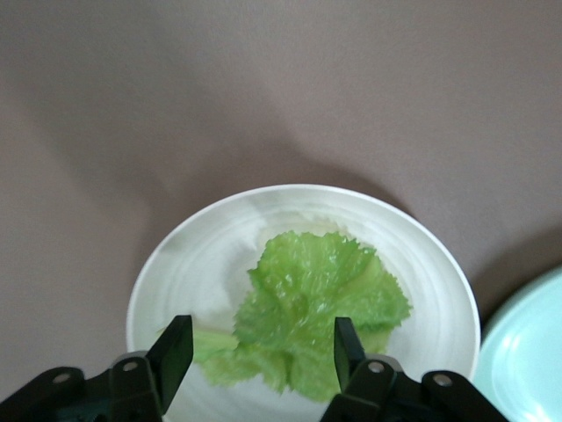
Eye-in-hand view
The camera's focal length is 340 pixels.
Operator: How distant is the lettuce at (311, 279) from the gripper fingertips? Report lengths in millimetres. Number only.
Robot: 60
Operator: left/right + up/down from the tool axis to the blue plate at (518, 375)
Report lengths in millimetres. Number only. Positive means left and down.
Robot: [-178, +59]
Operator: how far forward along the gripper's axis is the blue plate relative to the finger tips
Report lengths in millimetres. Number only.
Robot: 72
